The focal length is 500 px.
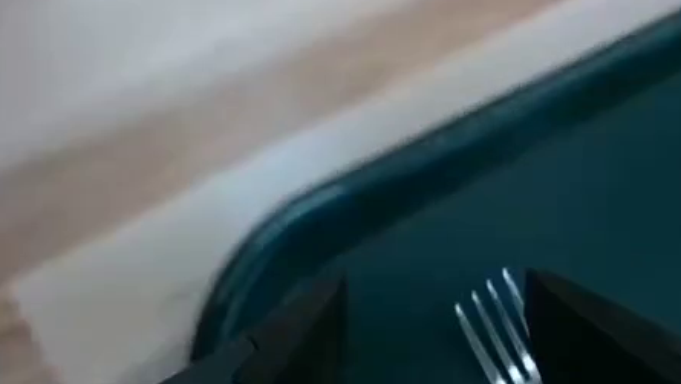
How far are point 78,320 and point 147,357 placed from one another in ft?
0.08

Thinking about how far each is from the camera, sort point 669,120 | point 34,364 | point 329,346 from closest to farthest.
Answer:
1. point 329,346
2. point 34,364
3. point 669,120

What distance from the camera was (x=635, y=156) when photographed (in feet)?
0.62

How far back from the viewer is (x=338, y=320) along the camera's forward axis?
0.09m

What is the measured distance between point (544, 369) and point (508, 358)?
8.6 centimetres

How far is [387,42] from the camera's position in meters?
0.19

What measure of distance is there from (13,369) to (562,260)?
0.619 feet

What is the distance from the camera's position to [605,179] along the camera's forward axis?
18.5 centimetres

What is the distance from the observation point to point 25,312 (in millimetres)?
167

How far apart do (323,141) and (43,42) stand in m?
0.10

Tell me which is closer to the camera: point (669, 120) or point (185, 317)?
point (185, 317)

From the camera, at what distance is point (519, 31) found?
0.640 feet

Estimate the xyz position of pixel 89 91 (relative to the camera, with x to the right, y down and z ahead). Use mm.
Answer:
(-85, -34, 180)

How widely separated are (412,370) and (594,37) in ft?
0.50

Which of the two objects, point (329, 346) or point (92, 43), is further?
point (92, 43)

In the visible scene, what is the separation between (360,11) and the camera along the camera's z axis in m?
0.19

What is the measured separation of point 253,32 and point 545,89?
107mm

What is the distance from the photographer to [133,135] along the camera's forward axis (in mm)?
178

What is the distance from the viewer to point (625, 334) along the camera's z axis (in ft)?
0.23

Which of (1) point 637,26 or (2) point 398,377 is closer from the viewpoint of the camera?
(2) point 398,377

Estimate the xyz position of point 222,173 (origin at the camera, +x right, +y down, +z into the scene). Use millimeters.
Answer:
(-40, -6, 178)

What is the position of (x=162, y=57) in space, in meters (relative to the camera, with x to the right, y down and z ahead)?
(-0.062, -0.047, 0.183)

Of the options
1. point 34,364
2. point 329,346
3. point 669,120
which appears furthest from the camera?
point 669,120
